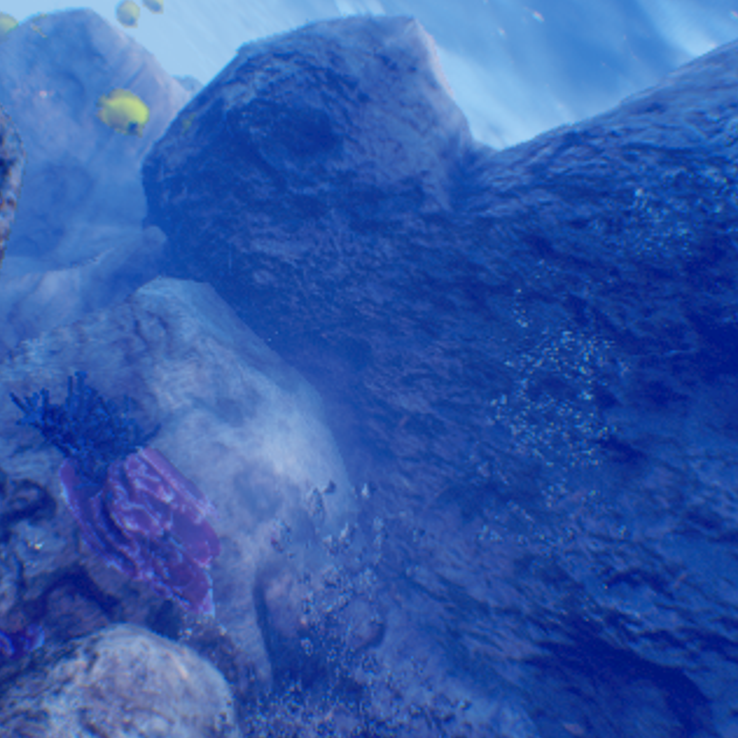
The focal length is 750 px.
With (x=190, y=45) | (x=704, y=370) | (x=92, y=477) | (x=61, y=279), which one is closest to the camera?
(x=92, y=477)

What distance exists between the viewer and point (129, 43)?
11.4 metres

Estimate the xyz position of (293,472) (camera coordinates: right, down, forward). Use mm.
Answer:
(-747, 975, 7152)

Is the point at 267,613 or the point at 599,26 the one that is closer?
the point at 267,613

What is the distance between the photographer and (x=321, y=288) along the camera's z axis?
24.8 ft

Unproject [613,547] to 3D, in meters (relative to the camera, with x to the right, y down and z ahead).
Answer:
(2.00, 1.46, 6.41)

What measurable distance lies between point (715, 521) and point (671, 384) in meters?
1.21

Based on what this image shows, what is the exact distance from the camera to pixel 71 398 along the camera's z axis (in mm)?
6050

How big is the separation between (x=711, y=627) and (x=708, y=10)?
9.45 meters

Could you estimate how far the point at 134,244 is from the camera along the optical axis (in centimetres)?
926

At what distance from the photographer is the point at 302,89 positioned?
7.72 metres

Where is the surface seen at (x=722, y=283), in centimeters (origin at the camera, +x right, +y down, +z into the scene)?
(295, -74, 647)

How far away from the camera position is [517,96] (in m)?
19.2

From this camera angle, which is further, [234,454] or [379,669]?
[234,454]

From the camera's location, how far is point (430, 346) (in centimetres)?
730

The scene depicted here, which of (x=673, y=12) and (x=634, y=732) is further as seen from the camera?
(x=673, y=12)

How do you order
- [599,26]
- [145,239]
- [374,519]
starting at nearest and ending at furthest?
[374,519], [145,239], [599,26]

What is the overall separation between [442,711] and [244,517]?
2230 millimetres

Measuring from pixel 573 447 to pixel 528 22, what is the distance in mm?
12001

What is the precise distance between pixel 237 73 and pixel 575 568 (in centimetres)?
618

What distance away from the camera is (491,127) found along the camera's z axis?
22.4m

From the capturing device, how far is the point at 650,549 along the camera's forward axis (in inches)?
252

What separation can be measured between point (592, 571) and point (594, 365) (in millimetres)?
1763
